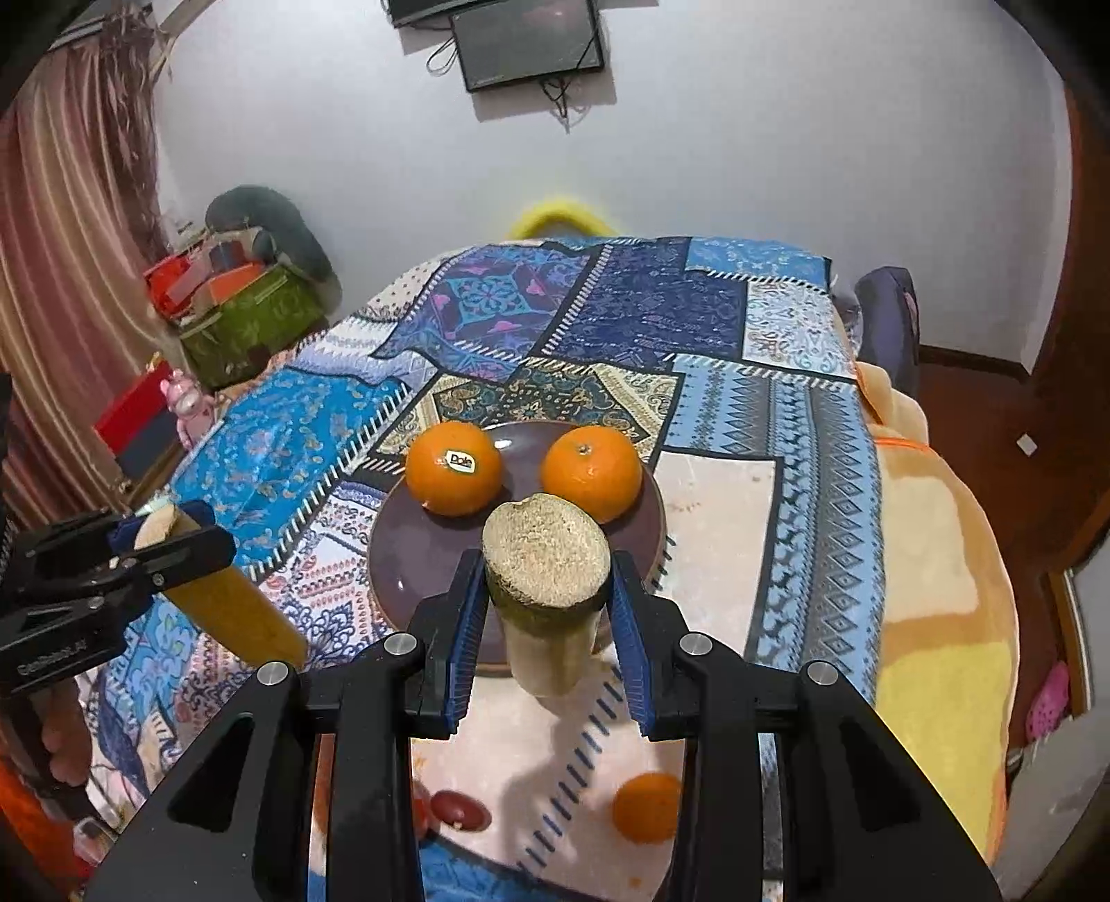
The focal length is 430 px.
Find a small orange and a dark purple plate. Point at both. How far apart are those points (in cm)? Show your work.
Small orange: at (452, 465), depth ≈ 26.3 cm
Dark purple plate: at (414, 552), depth ≈ 27.4 cm
Difference in the image plane ≈ 6.6 cm
Depth difference = 27.4 - 26.3 = 1.1 cm
Straight-line distance = √(difference in the image plane² + depth difference²) = √(6.6² + 1.1²) = 6.7 cm
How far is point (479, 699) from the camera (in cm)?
20.4
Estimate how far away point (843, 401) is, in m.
0.322
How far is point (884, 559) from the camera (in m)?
0.206
